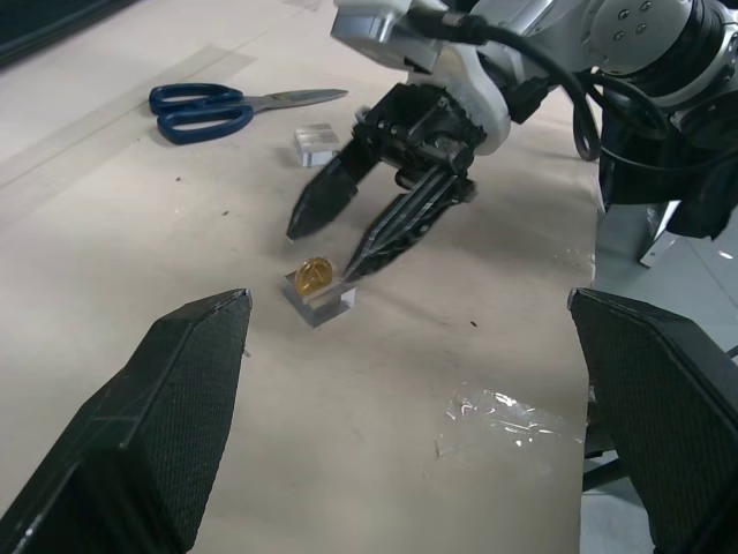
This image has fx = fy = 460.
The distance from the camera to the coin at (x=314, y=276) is 10 inches.
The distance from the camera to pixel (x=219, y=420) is 3 inches.
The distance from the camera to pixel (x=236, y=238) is 11 inches.
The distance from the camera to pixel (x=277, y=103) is 16 inches.
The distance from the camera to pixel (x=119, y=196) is 12 inches.
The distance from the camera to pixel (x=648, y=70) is 10 inches.
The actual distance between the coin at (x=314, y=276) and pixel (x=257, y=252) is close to 2 inches.
